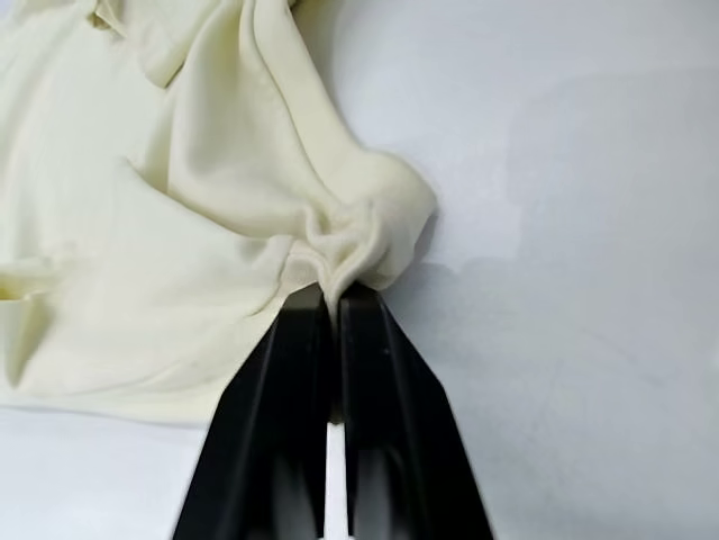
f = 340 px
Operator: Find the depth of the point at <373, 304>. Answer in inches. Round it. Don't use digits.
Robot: three inches
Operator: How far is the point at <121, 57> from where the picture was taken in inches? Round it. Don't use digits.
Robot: seven inches
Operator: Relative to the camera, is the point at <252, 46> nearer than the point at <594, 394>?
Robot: no
